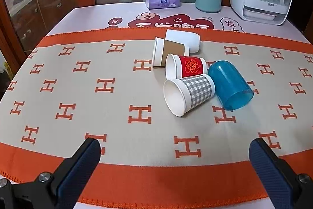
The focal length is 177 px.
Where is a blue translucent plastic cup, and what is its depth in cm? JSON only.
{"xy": [229, 85], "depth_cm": 33.9}
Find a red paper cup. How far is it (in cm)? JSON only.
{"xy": [188, 67], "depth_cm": 36.8}
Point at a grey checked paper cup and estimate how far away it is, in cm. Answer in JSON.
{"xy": [191, 93], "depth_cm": 31.8}
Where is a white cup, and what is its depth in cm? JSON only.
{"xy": [184, 40], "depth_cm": 44.6}
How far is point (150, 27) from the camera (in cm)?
58.0
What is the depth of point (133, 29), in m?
0.569
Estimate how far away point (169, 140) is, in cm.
31.6
